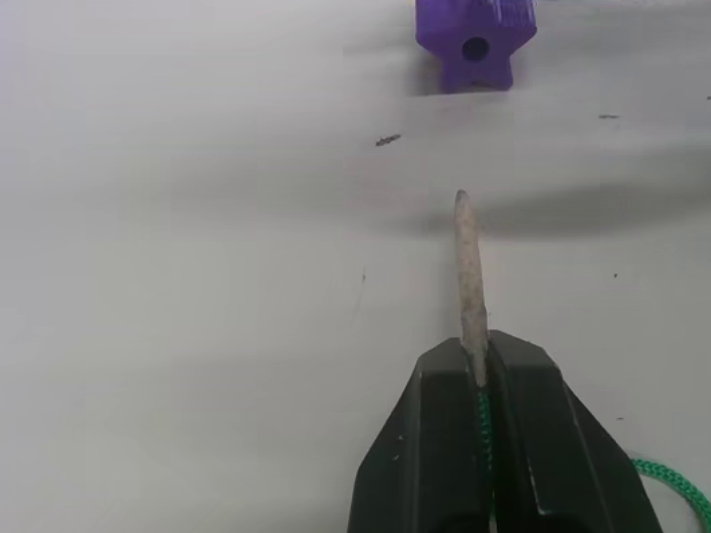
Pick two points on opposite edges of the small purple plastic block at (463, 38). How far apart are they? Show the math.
Real size ~ 3.2 cm
Endpoints: (417, 38), (530, 38)
Size in the image = 530 - 417 = 113 px
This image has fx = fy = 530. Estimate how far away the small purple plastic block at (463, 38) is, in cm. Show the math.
Depth = focal length * real size / size in the image = 530 * 3.2 / 113 = 15.0 cm
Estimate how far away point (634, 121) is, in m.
0.158
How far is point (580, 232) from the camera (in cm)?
13.7
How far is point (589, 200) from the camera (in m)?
0.143
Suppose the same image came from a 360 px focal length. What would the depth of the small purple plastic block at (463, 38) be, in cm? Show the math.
Depth = focal length * real size / size in the image = 360 * 3.2 / 113 = 10.2 cm
